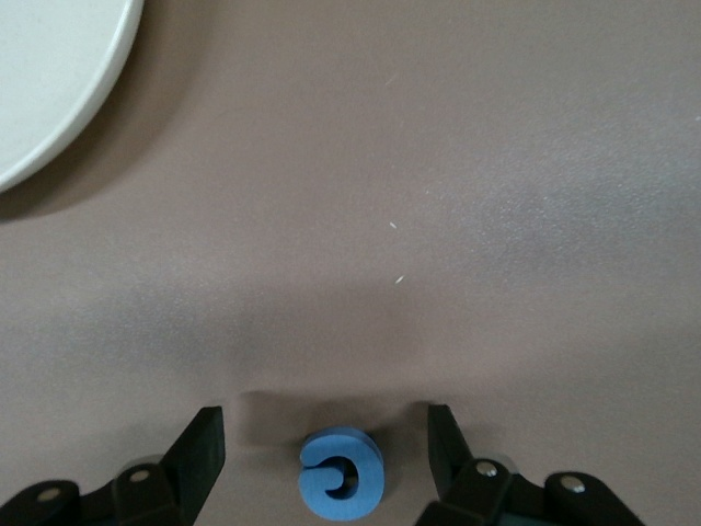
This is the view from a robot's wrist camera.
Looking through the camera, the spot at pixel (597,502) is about four inches away.
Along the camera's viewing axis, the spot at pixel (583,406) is six inches out.
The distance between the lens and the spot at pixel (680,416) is six inches.
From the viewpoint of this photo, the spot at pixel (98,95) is six inches away.
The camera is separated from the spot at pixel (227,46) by seven inches.
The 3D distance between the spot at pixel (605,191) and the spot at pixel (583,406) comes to three inches.
